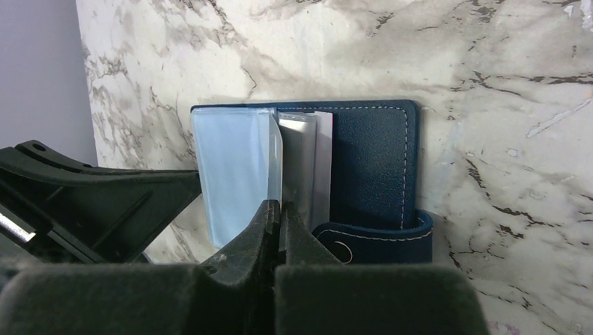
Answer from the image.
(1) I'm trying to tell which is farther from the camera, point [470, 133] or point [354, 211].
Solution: The farther one is point [354, 211].
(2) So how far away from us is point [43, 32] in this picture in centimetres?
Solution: 44.7 cm, roughly.
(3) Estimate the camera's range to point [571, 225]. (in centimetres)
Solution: Roughly 9.2 cm.
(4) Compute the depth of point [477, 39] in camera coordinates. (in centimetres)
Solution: 9.9 cm from the camera.
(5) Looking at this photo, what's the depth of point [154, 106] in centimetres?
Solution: Estimated at 29.7 cm.
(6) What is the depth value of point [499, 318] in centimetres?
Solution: The depth is 11.1 cm.
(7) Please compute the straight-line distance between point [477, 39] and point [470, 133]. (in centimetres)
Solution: About 2.9 cm, straight-line.
